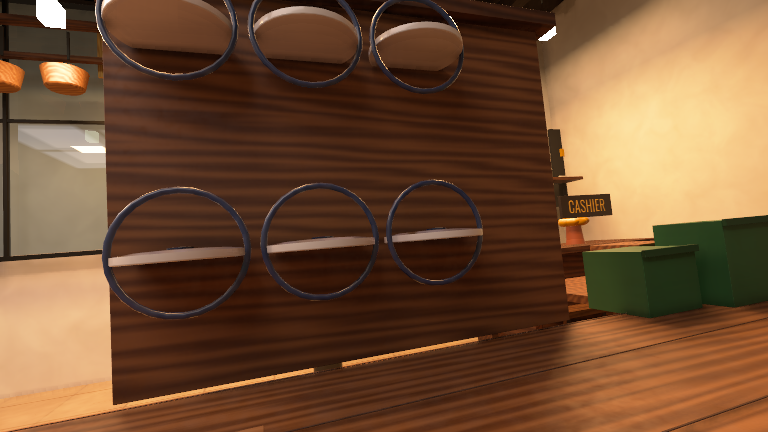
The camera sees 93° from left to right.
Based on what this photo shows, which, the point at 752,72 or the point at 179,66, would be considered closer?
the point at 179,66

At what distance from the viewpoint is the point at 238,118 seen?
3.254ft

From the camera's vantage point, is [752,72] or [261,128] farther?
[752,72]

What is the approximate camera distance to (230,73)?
3.270 ft

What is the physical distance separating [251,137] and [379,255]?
489 mm

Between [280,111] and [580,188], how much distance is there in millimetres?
5462

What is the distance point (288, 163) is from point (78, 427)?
73.4 cm

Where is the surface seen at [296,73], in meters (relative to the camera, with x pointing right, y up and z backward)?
(-0.253, 0.412, -1.054)

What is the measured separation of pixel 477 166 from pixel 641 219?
176.18 inches

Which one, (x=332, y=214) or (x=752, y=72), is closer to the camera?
(x=332, y=214)

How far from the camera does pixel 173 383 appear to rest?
2.904 ft

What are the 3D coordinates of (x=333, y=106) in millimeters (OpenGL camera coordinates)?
(-150, 324, -1079)

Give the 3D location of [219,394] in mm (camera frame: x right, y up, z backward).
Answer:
(-387, -420, -857)

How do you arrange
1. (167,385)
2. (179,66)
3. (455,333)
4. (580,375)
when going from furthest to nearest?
(455,333) > (179,66) > (167,385) > (580,375)

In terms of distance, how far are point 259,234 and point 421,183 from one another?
46.3 cm

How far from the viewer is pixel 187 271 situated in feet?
3.011

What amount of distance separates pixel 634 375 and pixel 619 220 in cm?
487.9

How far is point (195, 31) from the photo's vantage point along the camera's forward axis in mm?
884

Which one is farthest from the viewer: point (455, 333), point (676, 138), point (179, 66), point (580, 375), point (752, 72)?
point (676, 138)

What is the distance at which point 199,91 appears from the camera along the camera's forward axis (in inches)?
38.09

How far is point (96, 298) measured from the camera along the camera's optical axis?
3.789m

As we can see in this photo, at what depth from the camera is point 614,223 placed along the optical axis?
4943 millimetres

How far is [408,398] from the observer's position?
74.8 centimetres
